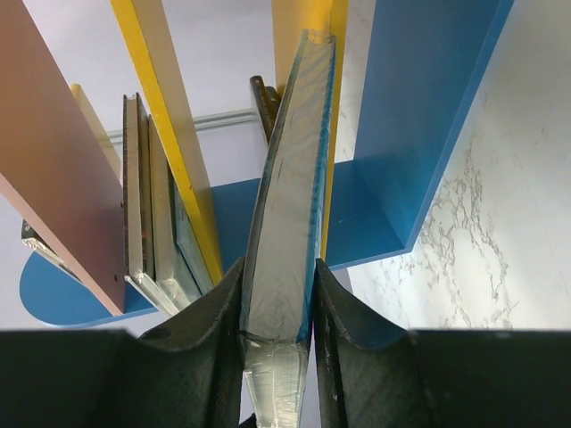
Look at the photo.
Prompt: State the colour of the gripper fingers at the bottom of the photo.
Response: The gripper fingers are black.

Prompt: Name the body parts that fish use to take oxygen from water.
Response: Fish use their gills to take oxygen from water.

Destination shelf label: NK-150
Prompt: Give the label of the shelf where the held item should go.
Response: The held item should go to the shelf labelled NK-150.

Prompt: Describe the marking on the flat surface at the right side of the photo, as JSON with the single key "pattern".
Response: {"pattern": "marble-like veins"}

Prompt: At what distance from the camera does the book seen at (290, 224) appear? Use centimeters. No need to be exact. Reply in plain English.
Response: The book seen at (290, 224) sits about 12 centimetres away.

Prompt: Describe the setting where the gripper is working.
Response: The gripper is working at a shelf with painted panels that holds books.

